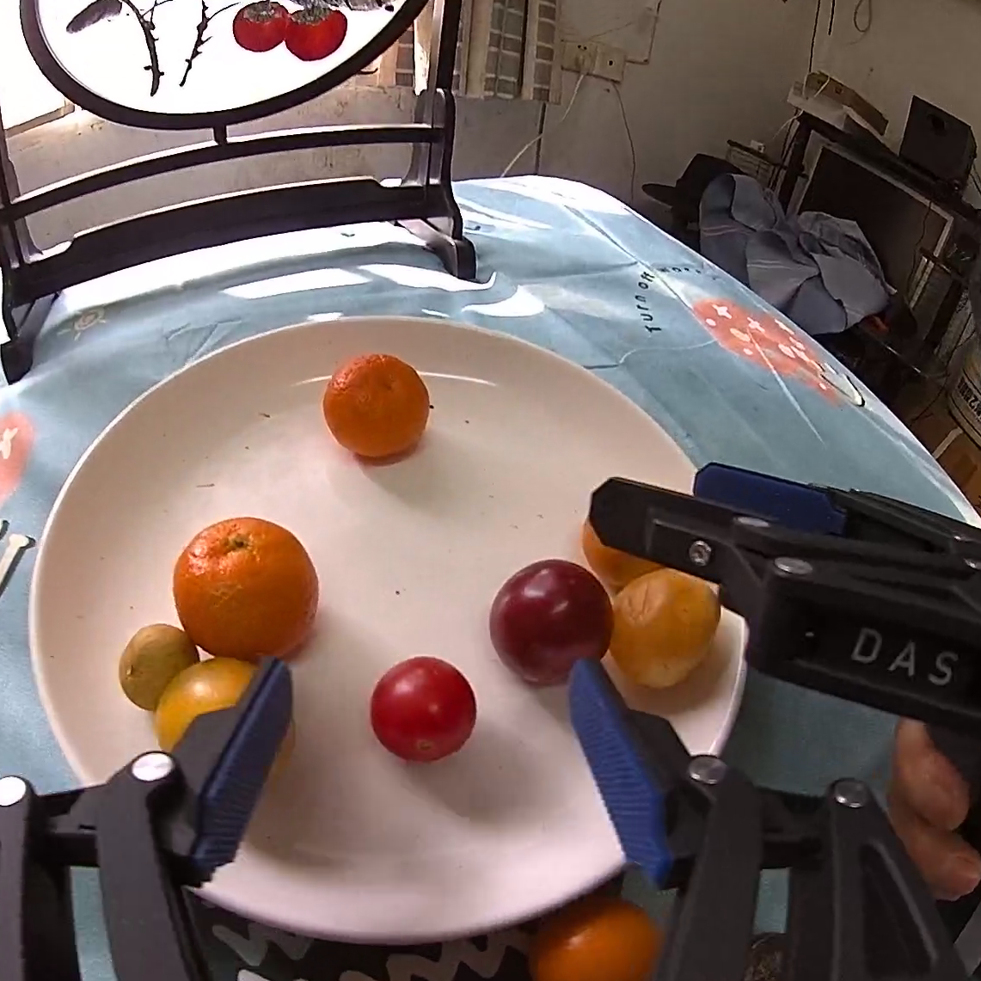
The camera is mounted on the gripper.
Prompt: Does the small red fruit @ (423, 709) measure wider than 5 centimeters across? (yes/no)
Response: No.

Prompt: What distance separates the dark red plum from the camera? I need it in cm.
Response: 14.8 centimeters.

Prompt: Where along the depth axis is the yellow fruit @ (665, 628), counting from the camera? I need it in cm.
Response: 14.6 centimeters.

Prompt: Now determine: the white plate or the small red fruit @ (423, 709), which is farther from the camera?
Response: The white plate.

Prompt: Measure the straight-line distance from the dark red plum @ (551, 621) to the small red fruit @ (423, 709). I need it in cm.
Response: 4.5 centimeters.

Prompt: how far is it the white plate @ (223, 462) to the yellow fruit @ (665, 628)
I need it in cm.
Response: 18.6 centimeters.

